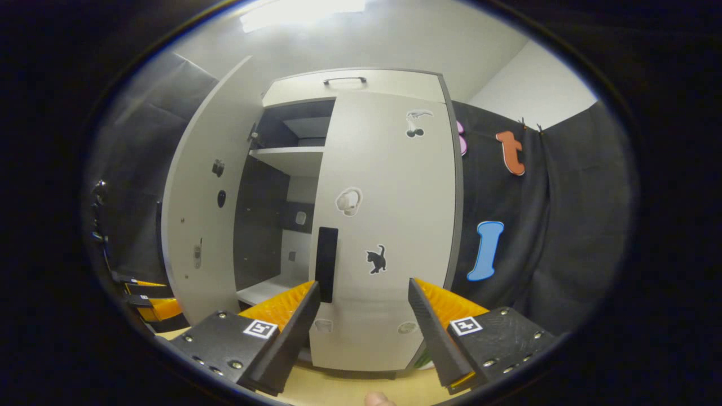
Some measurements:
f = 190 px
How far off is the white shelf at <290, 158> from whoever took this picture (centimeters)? 44.1
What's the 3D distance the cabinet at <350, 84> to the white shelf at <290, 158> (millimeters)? 275
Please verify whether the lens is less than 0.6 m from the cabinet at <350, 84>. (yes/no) yes
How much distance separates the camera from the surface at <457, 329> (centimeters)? 6.0
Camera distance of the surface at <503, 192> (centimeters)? 61.7
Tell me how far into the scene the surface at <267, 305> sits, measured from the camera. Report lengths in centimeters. 9.4
